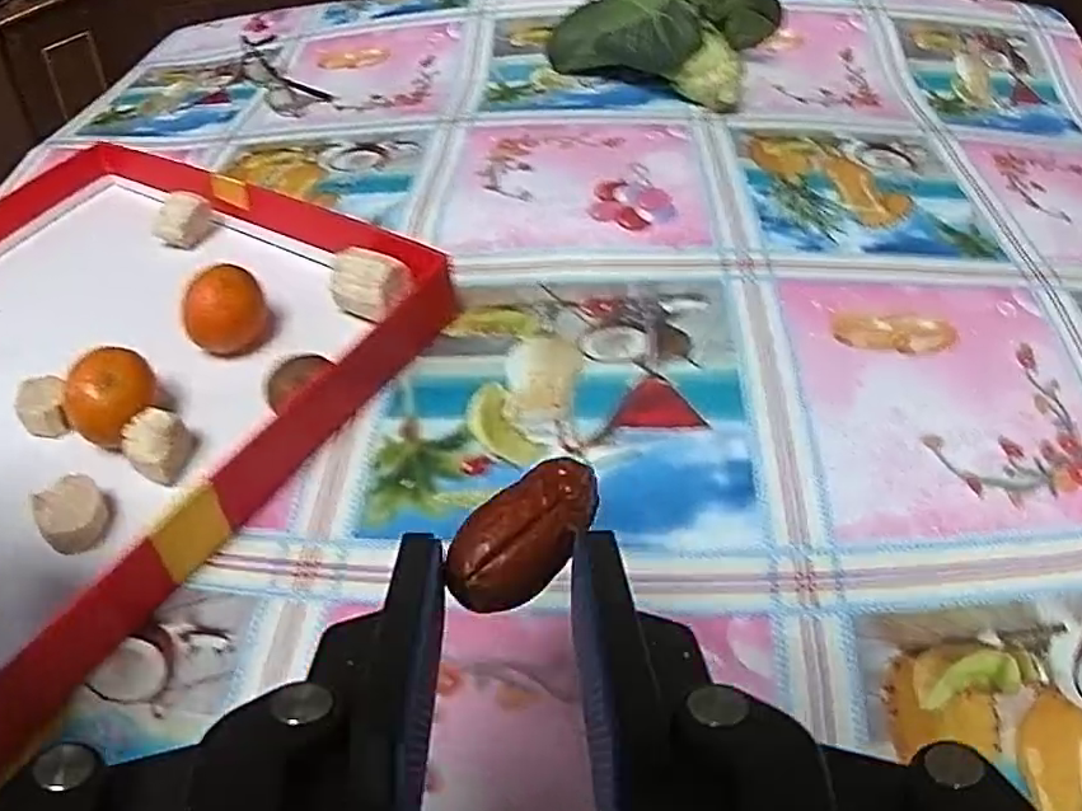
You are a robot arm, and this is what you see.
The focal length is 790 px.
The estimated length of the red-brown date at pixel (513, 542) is 3.0 centimeters.
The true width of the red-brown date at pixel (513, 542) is 1.5 centimeters.
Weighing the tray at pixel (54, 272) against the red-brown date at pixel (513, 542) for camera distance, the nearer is the red-brown date.
